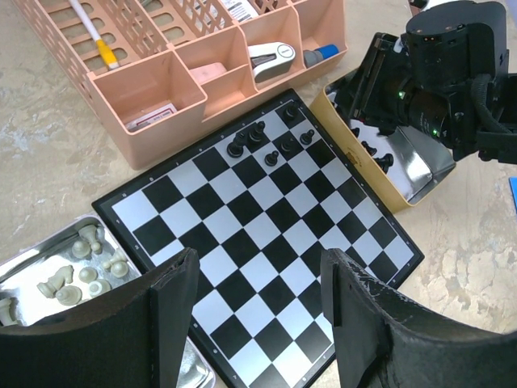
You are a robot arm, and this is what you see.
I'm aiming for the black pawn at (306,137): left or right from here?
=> right
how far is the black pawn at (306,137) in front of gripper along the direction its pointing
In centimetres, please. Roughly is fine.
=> 27 centimetres
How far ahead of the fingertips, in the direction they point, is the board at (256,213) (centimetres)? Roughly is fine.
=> 17 centimetres
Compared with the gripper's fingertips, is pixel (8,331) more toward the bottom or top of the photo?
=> bottom
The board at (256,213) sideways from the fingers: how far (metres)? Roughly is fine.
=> left 0.02 metres
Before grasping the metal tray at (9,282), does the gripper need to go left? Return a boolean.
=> true
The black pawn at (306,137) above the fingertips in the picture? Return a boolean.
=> true
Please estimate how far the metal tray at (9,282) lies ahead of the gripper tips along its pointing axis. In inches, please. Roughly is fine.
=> 3 inches
